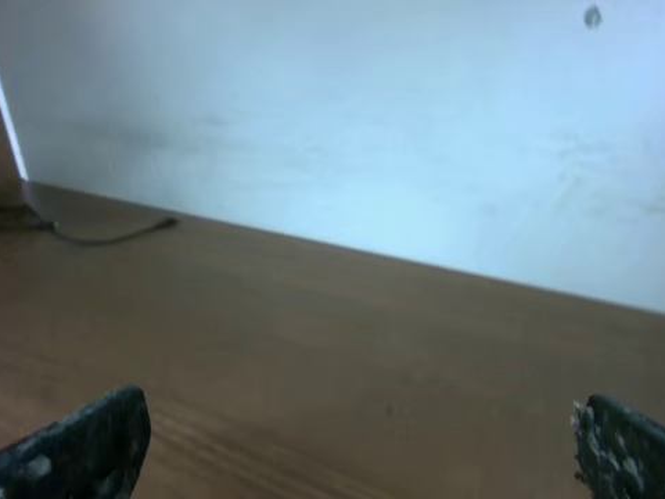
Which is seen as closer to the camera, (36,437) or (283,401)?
(36,437)

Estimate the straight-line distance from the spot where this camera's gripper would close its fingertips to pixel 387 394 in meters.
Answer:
0.333

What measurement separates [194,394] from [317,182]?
1.263 feet

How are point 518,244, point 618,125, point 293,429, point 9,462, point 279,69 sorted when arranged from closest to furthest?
point 9,462 → point 293,429 → point 618,125 → point 518,244 → point 279,69

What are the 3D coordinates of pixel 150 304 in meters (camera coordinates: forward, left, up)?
(0.553, 0.215, -0.065)

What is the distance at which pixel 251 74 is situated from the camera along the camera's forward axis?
68.9cm

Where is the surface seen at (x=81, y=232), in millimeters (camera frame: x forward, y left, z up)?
(757, 404, 28)

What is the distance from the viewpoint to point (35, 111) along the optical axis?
93.2 cm

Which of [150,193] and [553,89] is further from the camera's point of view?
[150,193]

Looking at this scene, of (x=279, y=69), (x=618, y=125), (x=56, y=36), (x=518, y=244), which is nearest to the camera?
(x=618, y=125)

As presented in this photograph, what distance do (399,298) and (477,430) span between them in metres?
0.222

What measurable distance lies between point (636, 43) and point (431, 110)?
239mm

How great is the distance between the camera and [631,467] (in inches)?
2.89

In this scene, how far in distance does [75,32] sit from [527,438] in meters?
0.930

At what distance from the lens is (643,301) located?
0.546 meters

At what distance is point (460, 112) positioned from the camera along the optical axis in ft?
1.871

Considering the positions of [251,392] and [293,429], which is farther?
[251,392]

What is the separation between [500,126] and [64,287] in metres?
0.584

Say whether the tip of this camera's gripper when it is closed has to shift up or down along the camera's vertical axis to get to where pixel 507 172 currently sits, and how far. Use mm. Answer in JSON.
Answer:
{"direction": "up", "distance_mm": 135}

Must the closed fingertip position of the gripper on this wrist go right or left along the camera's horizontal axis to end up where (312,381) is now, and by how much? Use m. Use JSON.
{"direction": "left", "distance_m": 0.026}

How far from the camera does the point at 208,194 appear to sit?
0.808 meters

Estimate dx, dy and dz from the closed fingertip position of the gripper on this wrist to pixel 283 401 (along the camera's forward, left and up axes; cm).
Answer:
(30.8, 5.0, -10.0)

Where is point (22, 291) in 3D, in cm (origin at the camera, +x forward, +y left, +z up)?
(57.4, 37.4, -5.1)

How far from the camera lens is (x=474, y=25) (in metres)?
0.529

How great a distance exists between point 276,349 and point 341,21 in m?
0.434

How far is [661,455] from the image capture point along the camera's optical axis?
0.066 metres

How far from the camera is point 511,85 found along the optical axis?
0.532 metres
